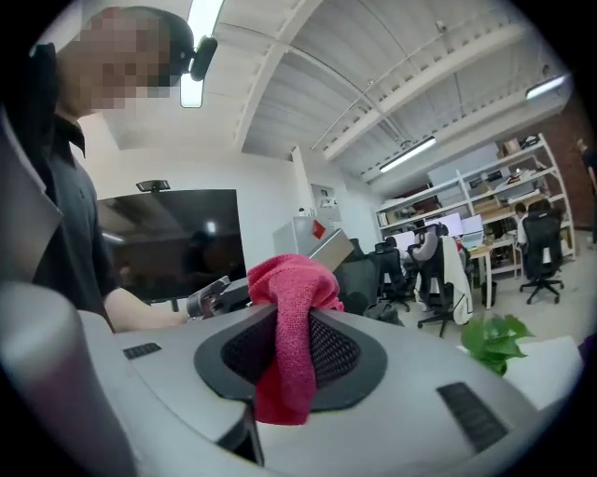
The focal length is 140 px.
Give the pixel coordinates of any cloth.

(292, 327)

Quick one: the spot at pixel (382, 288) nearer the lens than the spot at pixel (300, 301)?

Nope

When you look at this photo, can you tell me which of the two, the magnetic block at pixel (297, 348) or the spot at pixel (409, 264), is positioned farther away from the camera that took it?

Can't see any magnetic block

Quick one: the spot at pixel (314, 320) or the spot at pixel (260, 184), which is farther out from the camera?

The spot at pixel (260, 184)

